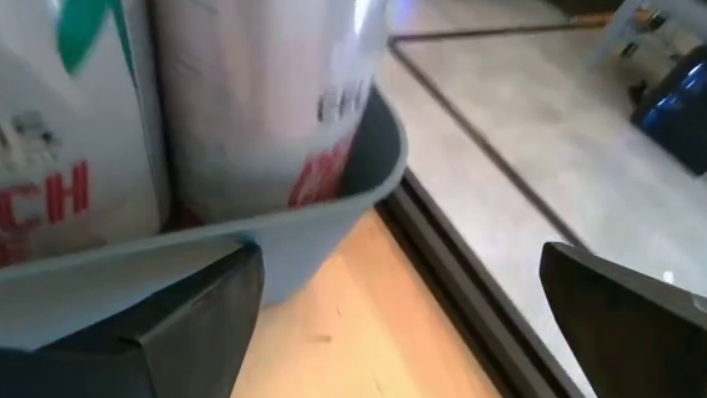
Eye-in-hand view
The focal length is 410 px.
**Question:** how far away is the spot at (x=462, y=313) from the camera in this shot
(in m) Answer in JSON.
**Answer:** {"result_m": 0.18}

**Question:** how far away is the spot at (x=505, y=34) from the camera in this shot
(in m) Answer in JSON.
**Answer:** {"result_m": 2.58}

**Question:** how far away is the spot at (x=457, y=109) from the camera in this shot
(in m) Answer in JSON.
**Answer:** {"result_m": 1.89}

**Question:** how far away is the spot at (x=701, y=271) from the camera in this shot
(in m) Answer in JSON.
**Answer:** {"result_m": 1.62}

